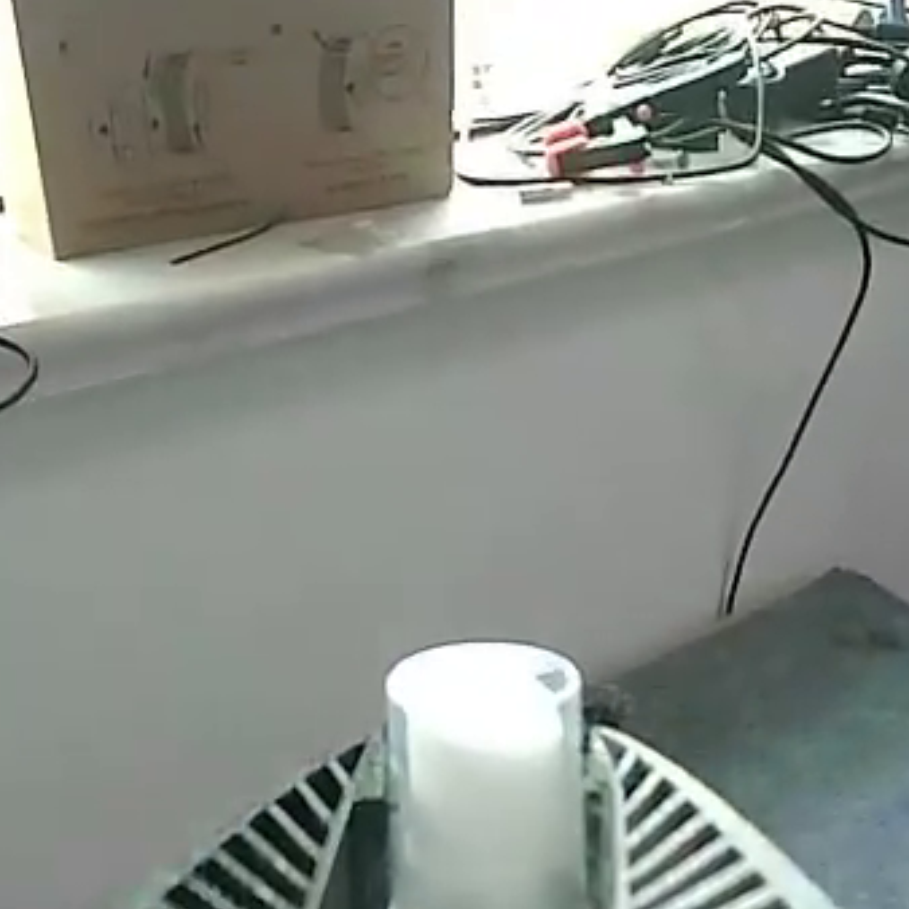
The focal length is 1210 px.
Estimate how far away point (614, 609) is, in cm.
65.2
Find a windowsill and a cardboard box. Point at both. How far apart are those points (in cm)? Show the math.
Windowsill: pixel (103, 321), depth ≈ 40.7 cm
Cardboard box: pixel (197, 84), depth ≈ 44.5 cm
Gap in the image plane ≈ 9.7 cm
Depth gap = 44.5 − 40.7 = 3.8 cm
Total distance = √(gap in the image plane² + depth gap²) = √(9.7² + 3.8²) = 10.4 cm
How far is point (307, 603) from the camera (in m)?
0.526
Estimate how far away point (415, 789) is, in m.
0.125
